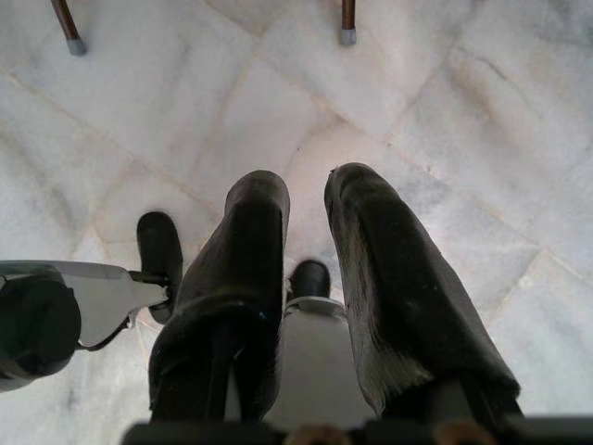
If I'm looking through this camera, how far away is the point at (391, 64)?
~62.7 cm
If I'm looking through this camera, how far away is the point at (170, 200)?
~64.9 cm
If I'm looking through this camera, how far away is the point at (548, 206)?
~62.1 cm
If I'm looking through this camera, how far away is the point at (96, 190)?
~65.4 cm
